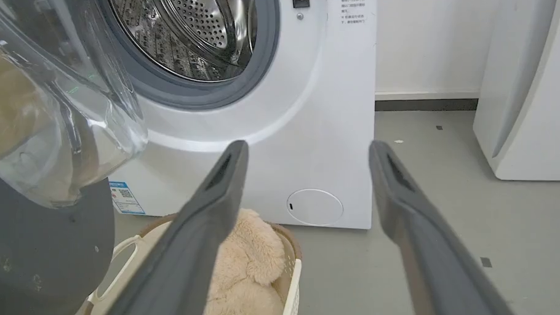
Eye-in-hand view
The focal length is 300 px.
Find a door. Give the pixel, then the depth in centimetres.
(2, 258), 18.8 cm
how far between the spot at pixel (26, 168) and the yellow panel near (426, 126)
I don't see a yellow panel.
